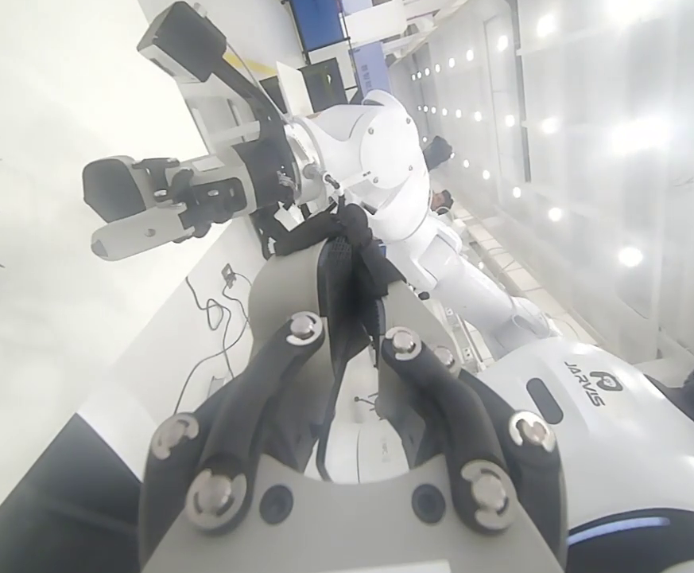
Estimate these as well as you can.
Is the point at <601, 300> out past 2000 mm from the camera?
Yep
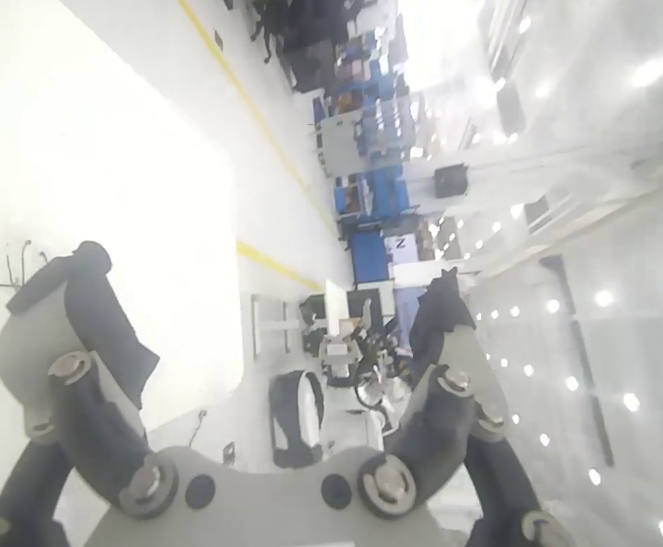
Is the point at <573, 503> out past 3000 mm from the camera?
Yep
